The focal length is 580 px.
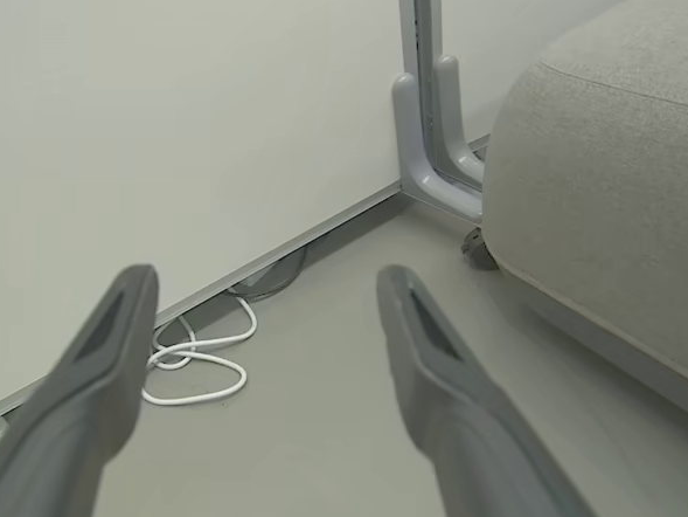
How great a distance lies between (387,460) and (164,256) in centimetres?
35.4

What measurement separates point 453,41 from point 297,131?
279 millimetres

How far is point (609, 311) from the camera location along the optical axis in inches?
21.71

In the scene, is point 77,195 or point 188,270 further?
point 188,270

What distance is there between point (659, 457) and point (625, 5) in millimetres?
448

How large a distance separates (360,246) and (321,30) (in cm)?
34.4

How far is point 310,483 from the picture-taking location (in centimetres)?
60.7

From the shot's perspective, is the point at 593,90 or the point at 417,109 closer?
the point at 593,90

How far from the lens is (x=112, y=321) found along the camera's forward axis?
0.087m

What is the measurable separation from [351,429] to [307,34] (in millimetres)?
468

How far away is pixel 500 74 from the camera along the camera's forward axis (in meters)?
0.918

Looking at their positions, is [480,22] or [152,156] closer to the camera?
[152,156]

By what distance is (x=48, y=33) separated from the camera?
508mm

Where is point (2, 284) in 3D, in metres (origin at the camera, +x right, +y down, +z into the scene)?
(-0.372, 0.029, 0.586)

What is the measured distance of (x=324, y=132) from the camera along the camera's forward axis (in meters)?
0.761

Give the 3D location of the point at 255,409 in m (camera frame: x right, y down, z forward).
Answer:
(-0.108, 0.184, 0.690)

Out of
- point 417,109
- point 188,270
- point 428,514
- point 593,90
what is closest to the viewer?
point 593,90

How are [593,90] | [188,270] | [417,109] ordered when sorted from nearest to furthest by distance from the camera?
[593,90] < [188,270] < [417,109]

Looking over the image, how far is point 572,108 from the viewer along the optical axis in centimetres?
50.8

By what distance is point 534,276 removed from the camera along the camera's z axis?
61.5 cm

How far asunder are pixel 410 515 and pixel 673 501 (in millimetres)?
239

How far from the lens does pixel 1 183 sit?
54.1cm

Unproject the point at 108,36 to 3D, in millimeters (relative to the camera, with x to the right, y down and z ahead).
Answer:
(-235, -223, 541)
